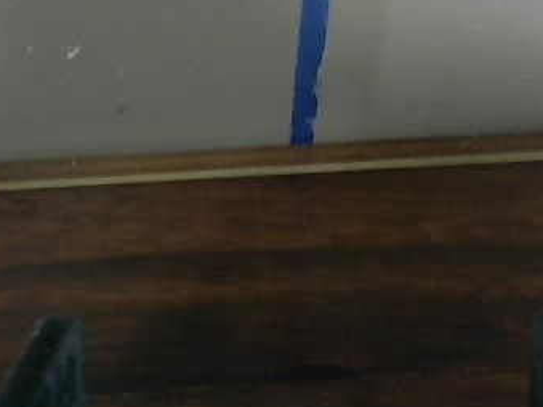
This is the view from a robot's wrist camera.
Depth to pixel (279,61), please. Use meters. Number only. 0.256
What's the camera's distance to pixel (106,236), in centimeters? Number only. 26.1
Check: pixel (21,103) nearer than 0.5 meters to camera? Yes
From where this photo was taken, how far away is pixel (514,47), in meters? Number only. 0.262
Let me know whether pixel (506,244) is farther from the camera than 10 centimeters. Yes
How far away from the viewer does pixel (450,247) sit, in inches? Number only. 10.4
